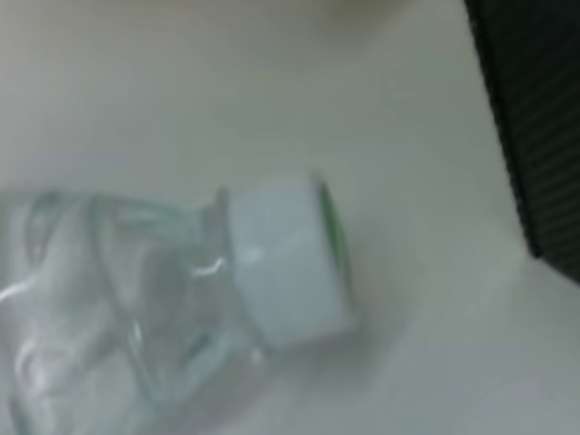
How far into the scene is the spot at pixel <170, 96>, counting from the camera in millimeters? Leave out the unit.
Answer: 294
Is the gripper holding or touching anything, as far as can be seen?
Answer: Nothing that can be seen; no gripper is in view.
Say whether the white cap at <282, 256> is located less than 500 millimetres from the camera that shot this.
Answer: yep
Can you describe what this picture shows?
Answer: It is a blurry close-up of a clear plastic bottle with a white cap lying on its side, with part of a dark, ridged object at the right edge.
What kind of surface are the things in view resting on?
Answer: They are resting on a plain, pale grey or white surface.
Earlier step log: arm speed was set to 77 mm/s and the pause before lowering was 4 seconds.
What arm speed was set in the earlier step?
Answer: The arm speed was set to 77 mm/s.
